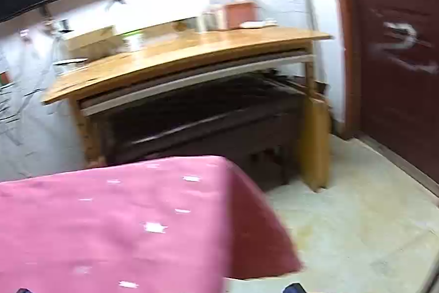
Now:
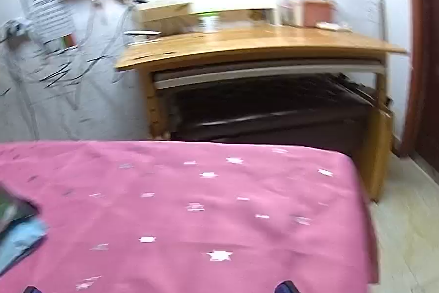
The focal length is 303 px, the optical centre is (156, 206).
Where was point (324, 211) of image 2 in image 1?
[183, 217]
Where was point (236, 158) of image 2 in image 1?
[115, 179]
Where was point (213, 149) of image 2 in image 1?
[96, 174]
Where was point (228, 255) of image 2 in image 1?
[88, 269]
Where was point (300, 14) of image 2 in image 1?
[223, 18]
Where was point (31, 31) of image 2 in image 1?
out of view
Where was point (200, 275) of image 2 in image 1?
[70, 290]
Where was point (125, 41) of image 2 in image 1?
[56, 72]
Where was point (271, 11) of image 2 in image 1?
[195, 19]
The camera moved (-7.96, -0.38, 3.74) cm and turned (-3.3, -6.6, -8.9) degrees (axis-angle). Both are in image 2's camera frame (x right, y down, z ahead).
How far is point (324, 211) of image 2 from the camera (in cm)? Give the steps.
In image 1: (183, 217)
Lens distortion: too large to triangulate
Depth by eye: about 20.7 cm
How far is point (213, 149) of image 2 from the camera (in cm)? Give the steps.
In image 1: (96, 174)
Lens distortion: small
With the camera's turn undone = (96, 174) rotated by (3.3, 6.6, 8.9) degrees = (138, 151)
Parallax in x = 138 - 213 = -75 px
Pixels from centre = 138 - 156 = -18 px
Depth = (focal length * move right - pixels from centre * move ahead) / parallax = (303 * (-7.96) - (-18) * 3.74) / (-75) = (-2411.88 - (-67.32)) / (-75) = -2344.56 / (-75) = 31.3 cm
